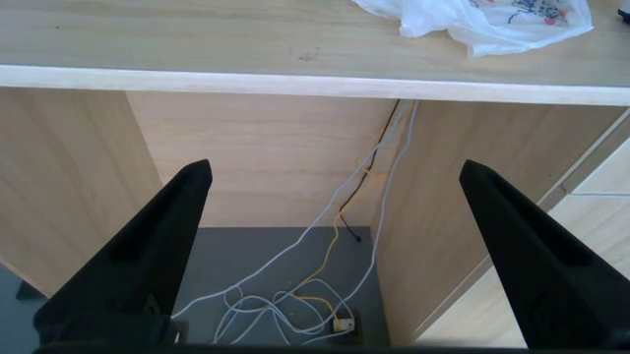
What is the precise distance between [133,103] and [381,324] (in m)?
0.998

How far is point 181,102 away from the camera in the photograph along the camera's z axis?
0.852 metres

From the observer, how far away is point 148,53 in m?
0.263

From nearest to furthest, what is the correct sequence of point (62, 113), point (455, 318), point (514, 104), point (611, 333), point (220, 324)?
point (611, 333) → point (514, 104) → point (62, 113) → point (455, 318) → point (220, 324)

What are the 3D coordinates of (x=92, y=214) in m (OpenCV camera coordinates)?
(-0.476, 0.071, 0.697)

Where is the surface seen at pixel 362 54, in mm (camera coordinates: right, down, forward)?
(43, -113, 291)

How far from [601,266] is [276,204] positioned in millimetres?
1121

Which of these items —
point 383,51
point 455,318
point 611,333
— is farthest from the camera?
point 455,318

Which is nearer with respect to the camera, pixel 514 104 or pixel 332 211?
pixel 514 104

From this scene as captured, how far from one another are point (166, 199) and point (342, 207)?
1117 mm

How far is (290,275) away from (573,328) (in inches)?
44.81

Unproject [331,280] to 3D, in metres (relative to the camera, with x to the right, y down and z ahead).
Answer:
(0.060, 0.352, 1.161)

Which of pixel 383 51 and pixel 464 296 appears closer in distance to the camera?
pixel 383 51

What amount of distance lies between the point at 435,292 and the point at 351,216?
0.527m

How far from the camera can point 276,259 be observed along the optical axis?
1.197m

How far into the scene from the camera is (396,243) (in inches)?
39.59

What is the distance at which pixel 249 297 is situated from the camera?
110.7cm

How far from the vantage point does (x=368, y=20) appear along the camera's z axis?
352 millimetres

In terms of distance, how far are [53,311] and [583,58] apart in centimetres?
42.9

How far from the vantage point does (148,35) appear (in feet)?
0.938

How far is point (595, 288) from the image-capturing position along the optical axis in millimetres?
74

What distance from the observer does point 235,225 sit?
4.167 feet

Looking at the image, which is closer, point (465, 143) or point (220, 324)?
point (465, 143)
